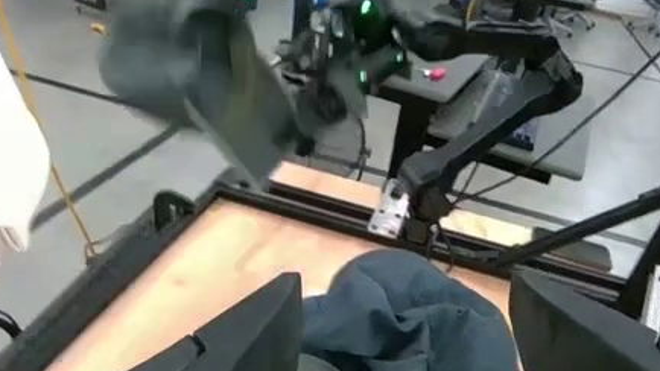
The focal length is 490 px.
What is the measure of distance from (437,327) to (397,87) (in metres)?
0.85

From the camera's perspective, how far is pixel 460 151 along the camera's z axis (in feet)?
2.54

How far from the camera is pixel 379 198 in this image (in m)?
0.96

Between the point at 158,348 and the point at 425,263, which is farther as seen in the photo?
the point at 158,348

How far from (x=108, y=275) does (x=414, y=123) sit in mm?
753

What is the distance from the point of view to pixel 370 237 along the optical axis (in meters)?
0.85

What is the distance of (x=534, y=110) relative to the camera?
739 millimetres

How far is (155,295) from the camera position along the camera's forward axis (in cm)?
69.3

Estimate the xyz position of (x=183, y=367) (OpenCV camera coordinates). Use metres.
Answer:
(-0.019, 0.024, 0.065)

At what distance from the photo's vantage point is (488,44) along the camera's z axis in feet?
2.17

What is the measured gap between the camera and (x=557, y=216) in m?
2.63

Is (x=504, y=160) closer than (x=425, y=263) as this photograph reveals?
No

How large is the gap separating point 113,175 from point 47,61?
60.63 inches

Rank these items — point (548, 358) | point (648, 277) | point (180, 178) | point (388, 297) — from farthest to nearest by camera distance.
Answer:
1. point (180, 178)
2. point (648, 277)
3. point (388, 297)
4. point (548, 358)

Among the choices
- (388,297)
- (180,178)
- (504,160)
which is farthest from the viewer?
(180,178)

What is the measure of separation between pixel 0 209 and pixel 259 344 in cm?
18.0

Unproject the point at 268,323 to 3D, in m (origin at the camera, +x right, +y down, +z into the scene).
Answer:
(-0.010, 0.022, 0.079)

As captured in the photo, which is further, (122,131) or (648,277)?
(122,131)

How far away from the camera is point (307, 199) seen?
929 millimetres

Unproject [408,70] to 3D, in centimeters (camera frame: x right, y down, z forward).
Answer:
(10.4, -15.1, 65.2)

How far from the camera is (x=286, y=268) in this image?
776 millimetres

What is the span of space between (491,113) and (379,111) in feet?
6.65

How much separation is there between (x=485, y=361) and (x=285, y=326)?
306 millimetres
